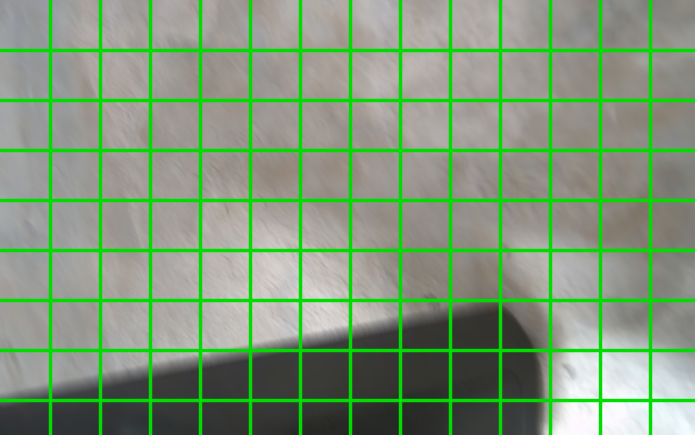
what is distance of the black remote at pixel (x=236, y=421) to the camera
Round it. 4 in
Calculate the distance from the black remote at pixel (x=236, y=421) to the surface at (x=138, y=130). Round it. 6 in
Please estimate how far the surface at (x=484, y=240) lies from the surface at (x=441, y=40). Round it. 2 in
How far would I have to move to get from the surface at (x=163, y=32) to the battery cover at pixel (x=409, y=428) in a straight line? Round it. 6 in
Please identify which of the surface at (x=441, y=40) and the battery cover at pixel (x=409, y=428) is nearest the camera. the battery cover at pixel (x=409, y=428)
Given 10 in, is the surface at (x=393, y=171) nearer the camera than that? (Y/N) Y
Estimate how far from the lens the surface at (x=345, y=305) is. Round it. 6 in
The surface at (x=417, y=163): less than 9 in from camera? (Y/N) Y
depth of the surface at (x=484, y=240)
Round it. 5 in
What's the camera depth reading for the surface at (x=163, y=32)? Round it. 8 in
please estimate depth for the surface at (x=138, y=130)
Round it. 9 in
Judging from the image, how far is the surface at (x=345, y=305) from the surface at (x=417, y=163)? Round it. 2 in
